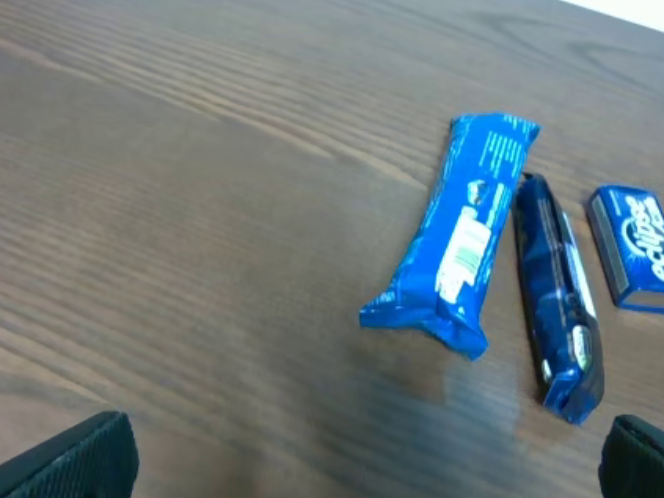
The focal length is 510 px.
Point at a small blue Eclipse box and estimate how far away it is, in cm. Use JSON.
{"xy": [652, 285], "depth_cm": 26.5}
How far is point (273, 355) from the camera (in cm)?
22.9
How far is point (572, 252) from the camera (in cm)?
26.2
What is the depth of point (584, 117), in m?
0.394
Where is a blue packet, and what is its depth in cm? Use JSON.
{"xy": [432, 297], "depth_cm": 21.7}
